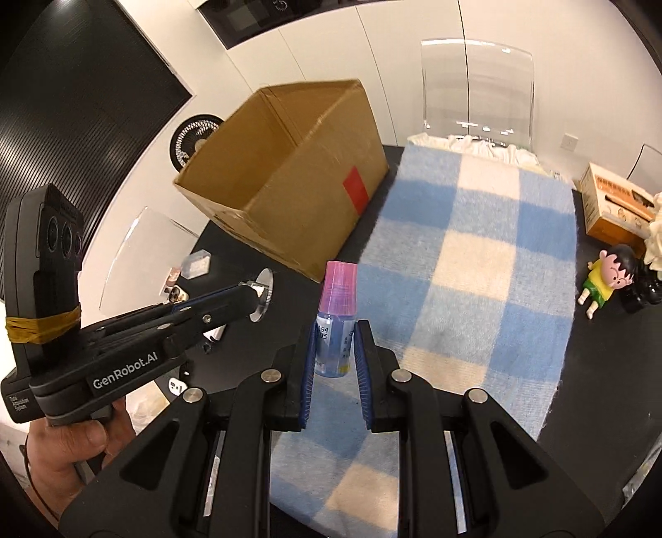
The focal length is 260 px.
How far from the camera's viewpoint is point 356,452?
300 mm

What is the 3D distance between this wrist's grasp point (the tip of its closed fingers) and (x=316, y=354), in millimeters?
19

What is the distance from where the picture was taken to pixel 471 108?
88.7 cm

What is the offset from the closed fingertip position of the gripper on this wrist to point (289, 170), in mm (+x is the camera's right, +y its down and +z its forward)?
(-52, -146, 160)

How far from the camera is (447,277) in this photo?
367 mm

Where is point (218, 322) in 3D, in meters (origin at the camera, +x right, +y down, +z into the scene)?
(-0.065, 0.035, 0.132)

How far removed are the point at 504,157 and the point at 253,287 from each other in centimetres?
96.4

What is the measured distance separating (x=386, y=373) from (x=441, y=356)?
293 mm

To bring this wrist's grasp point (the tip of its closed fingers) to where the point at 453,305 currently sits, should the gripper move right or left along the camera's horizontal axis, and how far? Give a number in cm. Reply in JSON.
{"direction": "right", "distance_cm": 18.0}

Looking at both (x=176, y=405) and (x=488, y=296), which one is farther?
(x=488, y=296)

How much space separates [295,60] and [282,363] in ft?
4.707

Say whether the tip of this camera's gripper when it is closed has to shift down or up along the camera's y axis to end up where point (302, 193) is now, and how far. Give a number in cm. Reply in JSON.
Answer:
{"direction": "up", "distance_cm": 12.6}

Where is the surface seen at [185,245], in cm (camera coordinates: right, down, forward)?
(-56.6, -6.4, 87.0)

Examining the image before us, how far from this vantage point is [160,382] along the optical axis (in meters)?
0.474

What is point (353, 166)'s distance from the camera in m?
0.392

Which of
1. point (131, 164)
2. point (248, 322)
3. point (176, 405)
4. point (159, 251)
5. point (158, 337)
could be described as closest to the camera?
point (176, 405)

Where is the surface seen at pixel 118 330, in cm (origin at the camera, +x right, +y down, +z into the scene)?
(-13.5, 4.4, 11.4)

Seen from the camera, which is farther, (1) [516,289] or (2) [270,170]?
(2) [270,170]

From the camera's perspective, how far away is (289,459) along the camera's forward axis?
32.2 cm

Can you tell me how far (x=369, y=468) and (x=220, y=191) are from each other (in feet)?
1.910

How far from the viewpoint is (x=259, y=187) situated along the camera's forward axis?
0.577m

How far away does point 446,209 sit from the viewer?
0.415m

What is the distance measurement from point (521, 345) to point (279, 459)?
423 millimetres

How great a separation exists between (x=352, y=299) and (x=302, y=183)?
9.31 inches

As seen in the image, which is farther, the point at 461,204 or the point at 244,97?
the point at 244,97

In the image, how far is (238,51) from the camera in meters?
1.007

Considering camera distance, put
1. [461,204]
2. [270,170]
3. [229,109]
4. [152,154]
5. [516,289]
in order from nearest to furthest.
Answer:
[516,289], [461,204], [270,170], [152,154], [229,109]
